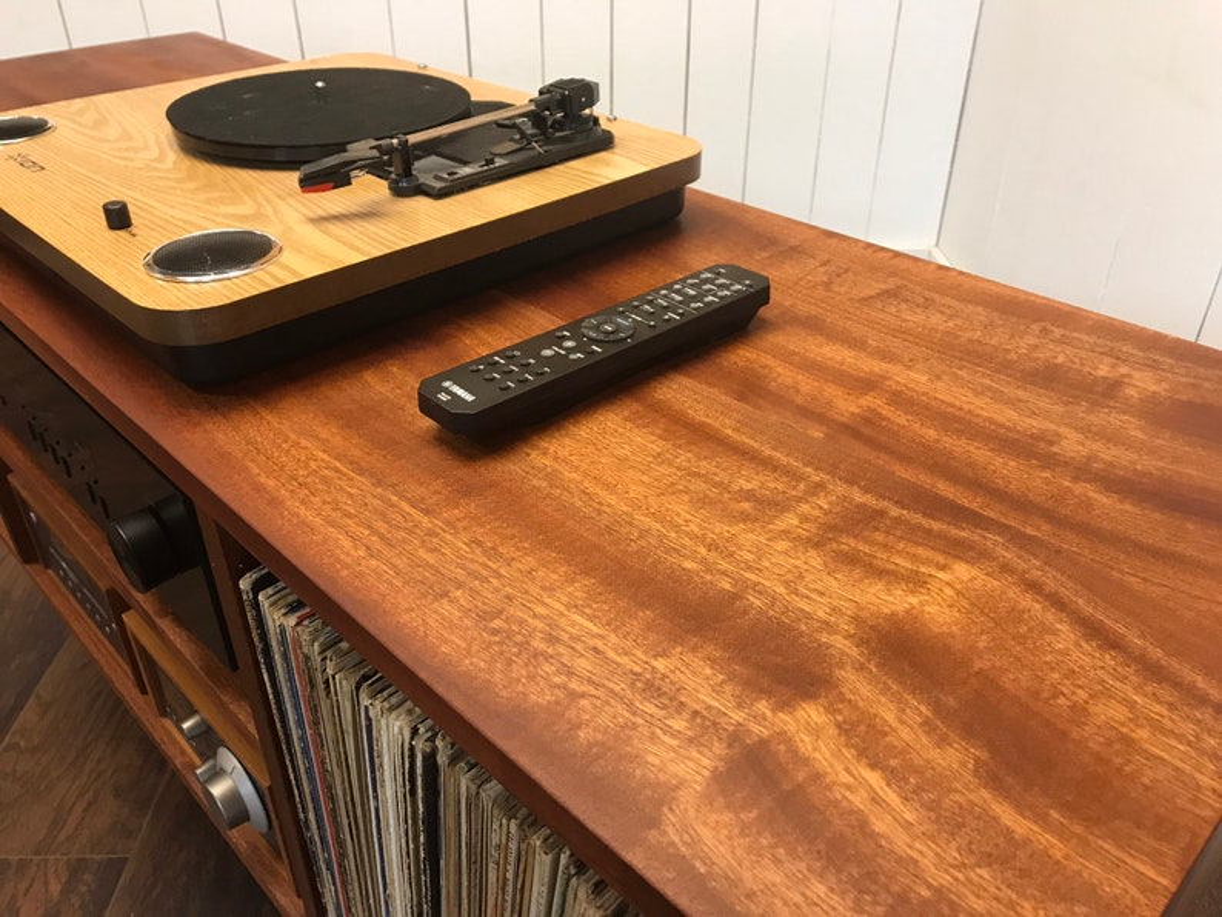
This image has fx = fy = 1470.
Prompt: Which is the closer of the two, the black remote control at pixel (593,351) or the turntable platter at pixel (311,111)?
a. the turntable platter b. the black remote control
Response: b

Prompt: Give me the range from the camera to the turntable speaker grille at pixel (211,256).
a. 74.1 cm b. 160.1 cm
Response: a

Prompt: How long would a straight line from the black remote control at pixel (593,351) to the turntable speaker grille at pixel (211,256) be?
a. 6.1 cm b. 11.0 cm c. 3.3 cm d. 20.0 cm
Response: d

